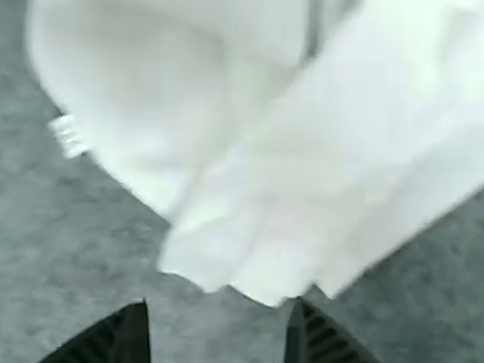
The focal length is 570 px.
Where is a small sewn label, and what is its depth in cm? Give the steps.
Pixel: (74, 147)
Edges: (59, 117), (78, 156)
Apparent size = sqrt((78 - 59)^2 + (156 - 117)^2) = 43 px
Real size ≈ 1.5 cm
Distance = focal length * real size / apparent size = 570 * 1.5 / 43 = 19.9 cm
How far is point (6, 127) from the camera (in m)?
0.20
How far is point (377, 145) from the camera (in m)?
0.18
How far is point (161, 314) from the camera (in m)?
0.22
